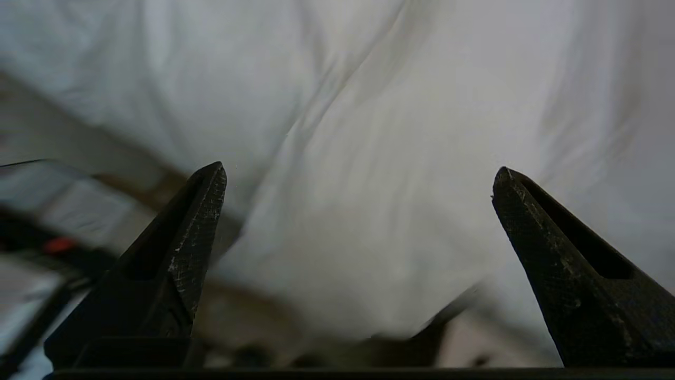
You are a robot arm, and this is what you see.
Euclidean distance the spot at (160, 75) to the duvet seen at (369, 210) ... 310 mm
depth reading for the spot at (598, 77) ... 590 mm
the spot at (614, 180) depth value ... 508 mm
the spot at (283, 252) / the spot at (379, 73) distance ... 261 mm
camera-to-spot at (283, 252) distance ... 455 mm
farther object (the spot at (160, 75) | the spot at (570, 164)) ... The spot at (570, 164)
depth reading for the duvet seen at (369, 210) ... 424 mm
spatial distance the spot at (598, 77) to the spot at (570, 164) ... 188 mm
